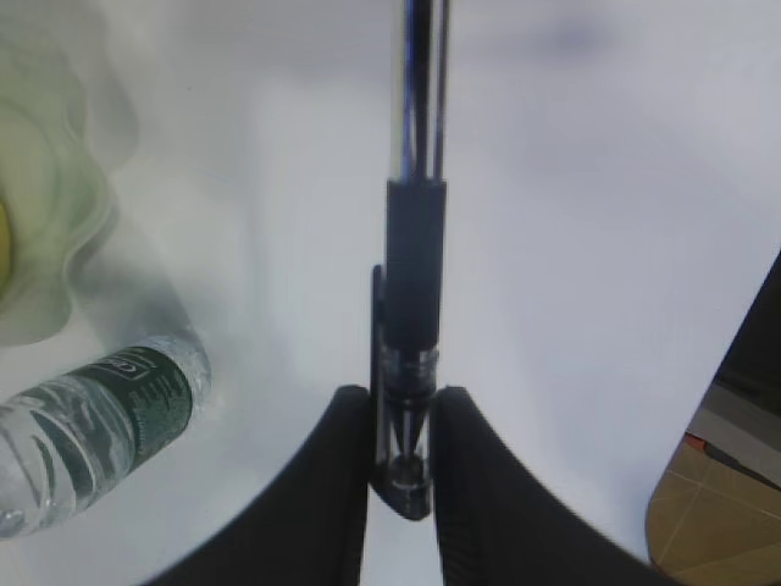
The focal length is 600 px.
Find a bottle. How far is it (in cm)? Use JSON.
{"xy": [79, 430], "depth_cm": 26.2}
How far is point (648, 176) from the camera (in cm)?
30.6
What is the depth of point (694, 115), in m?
0.30
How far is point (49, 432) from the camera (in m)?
0.25
